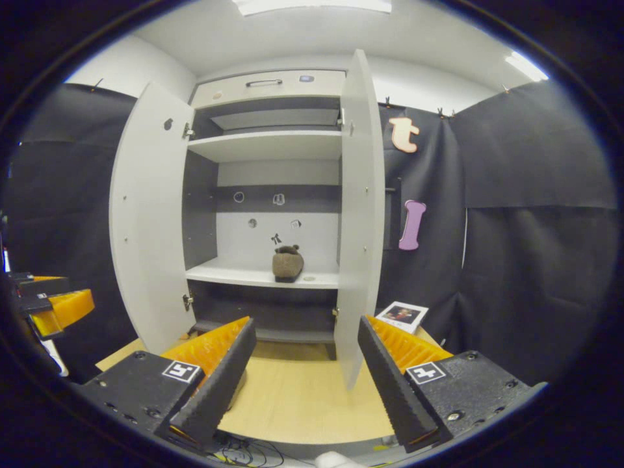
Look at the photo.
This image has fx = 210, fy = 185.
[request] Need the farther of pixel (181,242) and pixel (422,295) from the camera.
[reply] Pixel (422,295)
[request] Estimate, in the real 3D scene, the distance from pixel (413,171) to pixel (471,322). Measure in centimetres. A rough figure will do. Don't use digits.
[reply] One hundred five centimetres
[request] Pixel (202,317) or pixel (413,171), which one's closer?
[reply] Pixel (202,317)
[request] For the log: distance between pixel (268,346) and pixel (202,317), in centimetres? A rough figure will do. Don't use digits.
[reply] Twenty-six centimetres
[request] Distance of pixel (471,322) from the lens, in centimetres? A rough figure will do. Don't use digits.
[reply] Eighty-three centimetres
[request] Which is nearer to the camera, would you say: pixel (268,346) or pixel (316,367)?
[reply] Pixel (316,367)
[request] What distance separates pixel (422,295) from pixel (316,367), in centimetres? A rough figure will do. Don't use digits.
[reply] Eighty centimetres
